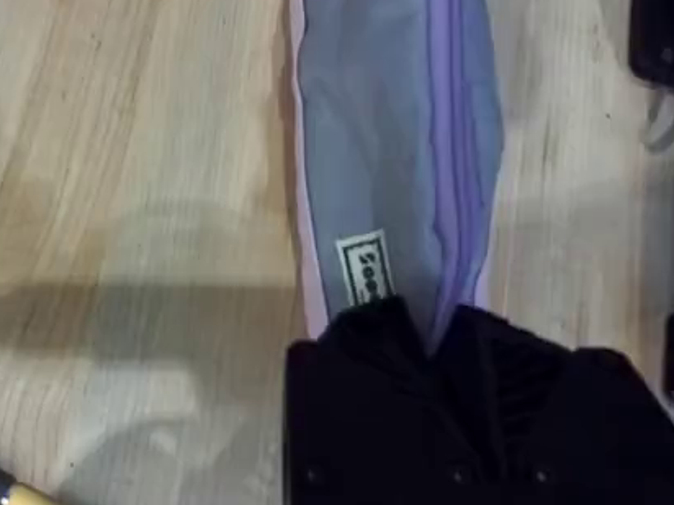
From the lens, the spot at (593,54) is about 0.34 m away.
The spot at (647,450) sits 0.12 m from the camera.
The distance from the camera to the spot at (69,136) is 0.24 m.
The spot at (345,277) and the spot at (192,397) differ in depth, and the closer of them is the spot at (345,277).
